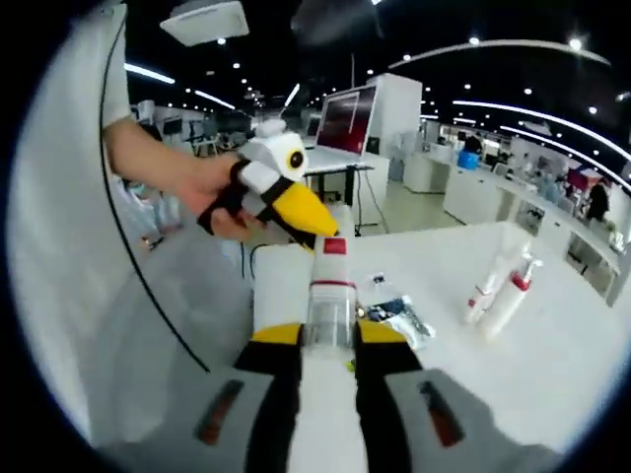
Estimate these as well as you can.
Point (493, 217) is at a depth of 2111 millimetres.
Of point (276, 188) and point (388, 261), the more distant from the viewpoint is point (388, 261).
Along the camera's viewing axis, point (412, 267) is 444 millimetres out.
